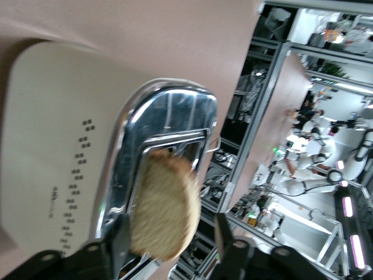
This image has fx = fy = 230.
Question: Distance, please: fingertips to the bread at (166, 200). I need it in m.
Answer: 0.025

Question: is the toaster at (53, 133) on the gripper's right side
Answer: No

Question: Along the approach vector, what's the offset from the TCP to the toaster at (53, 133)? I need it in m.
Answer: 0.028

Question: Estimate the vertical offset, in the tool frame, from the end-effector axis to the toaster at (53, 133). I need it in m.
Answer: up by 0.063

